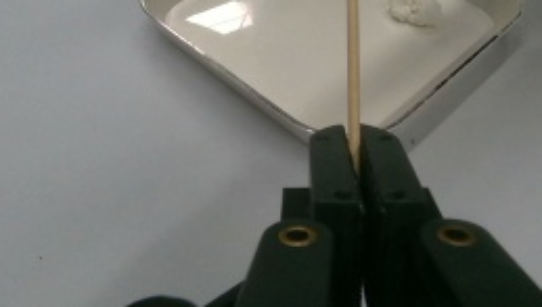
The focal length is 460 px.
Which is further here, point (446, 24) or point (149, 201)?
point (446, 24)

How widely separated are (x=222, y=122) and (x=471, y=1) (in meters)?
0.15

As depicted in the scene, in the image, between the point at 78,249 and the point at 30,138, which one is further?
the point at 30,138

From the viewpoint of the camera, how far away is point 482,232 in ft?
0.23

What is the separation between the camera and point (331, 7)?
241 mm

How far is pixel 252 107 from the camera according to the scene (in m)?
0.20

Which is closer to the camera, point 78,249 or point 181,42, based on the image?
point 78,249

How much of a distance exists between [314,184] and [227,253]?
83 mm

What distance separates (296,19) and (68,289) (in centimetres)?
16.1

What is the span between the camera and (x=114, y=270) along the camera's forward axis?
6.10 inches

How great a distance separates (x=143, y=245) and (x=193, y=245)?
1.7 cm

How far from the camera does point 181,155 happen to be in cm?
18.4

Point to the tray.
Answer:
[471,65]

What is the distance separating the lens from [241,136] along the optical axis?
0.19 meters

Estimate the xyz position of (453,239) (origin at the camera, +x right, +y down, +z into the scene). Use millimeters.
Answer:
(28, 13, 69)

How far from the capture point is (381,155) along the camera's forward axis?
9.0 cm

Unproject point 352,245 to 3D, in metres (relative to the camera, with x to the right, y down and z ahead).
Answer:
(0.014, 0.016, 0.078)

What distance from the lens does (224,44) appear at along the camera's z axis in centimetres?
22.4

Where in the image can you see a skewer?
(352,13)
